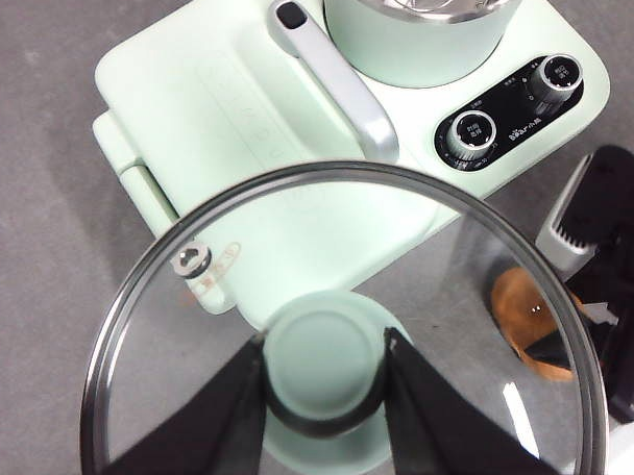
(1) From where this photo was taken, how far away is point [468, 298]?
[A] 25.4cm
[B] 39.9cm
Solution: [B] 39.9cm
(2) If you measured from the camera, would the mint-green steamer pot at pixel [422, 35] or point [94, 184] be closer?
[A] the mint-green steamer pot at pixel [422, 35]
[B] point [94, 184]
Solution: [A] the mint-green steamer pot at pixel [422, 35]
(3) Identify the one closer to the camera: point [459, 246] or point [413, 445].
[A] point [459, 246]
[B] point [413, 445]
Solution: [B] point [413, 445]
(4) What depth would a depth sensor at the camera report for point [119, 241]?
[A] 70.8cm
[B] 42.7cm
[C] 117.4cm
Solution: [B] 42.7cm
